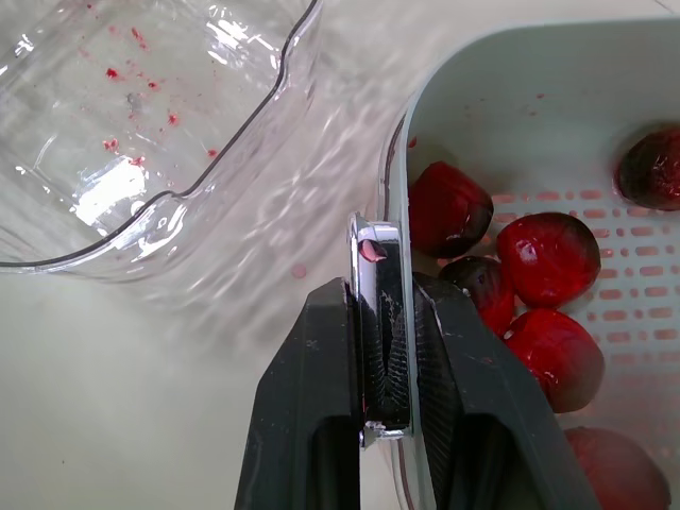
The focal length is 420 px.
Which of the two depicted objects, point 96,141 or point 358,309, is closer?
point 358,309

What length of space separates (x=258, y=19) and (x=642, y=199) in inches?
6.99

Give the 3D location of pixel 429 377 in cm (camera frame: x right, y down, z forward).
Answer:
(1.5, 2.0, 6.9)

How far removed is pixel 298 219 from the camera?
0.180 metres

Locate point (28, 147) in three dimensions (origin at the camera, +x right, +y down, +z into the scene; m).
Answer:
(-0.134, -0.047, 0.177)

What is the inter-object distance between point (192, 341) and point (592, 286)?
15.8cm

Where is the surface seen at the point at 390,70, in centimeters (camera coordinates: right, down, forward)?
(2.3, -8.7, 19.5)

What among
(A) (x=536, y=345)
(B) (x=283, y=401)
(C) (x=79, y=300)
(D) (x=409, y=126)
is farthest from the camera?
(C) (x=79, y=300)

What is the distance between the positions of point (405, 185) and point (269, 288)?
0.344ft

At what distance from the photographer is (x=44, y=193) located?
17.4 centimetres

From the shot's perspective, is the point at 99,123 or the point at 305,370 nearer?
the point at 305,370

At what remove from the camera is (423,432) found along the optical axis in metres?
0.072

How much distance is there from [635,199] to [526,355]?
74 mm

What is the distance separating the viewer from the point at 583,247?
0.136 metres

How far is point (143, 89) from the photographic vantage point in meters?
0.185

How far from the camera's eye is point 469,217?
131 mm

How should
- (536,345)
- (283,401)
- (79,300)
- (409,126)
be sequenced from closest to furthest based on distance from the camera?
(283,401), (409,126), (536,345), (79,300)

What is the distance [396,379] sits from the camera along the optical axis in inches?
2.98

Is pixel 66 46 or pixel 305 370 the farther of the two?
pixel 66 46

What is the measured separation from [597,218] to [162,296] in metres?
0.174

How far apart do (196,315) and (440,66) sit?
133mm

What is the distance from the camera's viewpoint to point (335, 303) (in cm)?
7.8

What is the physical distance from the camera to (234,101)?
186 mm
